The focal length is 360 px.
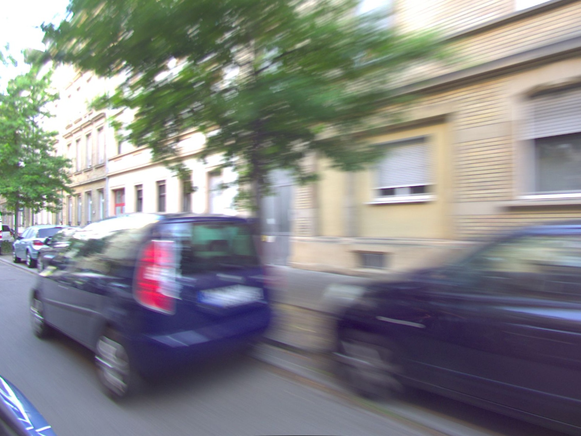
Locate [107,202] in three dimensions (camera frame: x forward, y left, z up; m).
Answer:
(20.92, 10.39, 0.87)

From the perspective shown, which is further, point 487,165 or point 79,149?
point 79,149

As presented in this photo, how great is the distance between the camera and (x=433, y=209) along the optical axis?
7856 millimetres

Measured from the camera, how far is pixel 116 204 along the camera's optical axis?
21.0m

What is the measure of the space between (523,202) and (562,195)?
64cm

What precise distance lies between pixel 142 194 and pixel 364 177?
13661mm

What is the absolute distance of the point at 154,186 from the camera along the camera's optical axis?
16958mm

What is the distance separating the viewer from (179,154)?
7429 mm

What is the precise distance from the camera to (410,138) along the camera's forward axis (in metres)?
8.28

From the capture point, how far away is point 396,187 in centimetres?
867

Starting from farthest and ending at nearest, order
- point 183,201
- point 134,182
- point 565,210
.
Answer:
point 134,182
point 183,201
point 565,210

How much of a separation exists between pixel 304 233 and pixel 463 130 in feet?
16.1

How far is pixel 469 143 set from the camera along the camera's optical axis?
7171 mm

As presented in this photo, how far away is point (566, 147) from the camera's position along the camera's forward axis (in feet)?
20.8

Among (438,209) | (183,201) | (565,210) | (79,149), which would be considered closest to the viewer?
(565,210)

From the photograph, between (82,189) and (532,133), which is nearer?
(532,133)

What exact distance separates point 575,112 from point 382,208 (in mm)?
4060

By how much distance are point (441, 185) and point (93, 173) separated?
21.5 metres

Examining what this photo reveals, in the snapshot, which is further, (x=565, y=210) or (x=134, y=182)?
(x=134, y=182)

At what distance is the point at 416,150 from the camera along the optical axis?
8.35 metres

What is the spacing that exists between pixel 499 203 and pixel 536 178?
80 cm

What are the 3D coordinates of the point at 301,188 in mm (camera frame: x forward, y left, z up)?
(8982, -276, 711)

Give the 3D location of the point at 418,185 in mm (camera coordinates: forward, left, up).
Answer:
(8323, -2988, 735)
